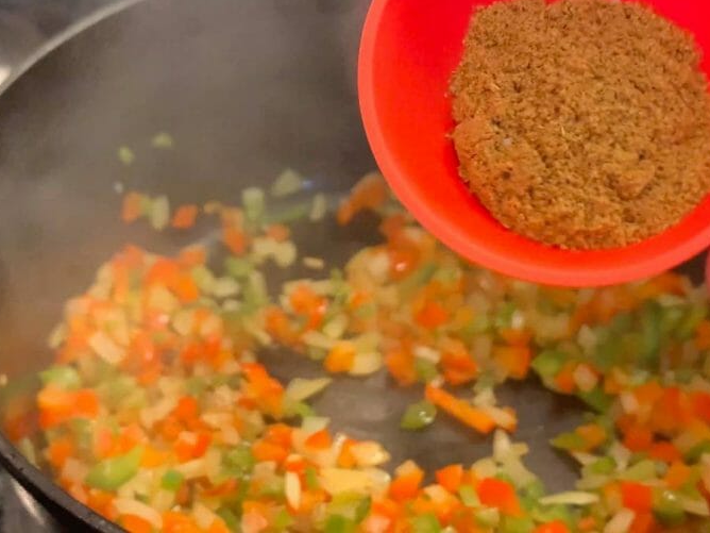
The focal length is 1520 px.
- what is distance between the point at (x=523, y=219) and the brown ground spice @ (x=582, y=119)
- ~1.6 cm
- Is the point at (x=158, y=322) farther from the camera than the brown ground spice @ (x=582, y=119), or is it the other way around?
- The point at (x=158, y=322) is further away.
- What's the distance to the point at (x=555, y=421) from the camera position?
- Roughly 27.0 cm.
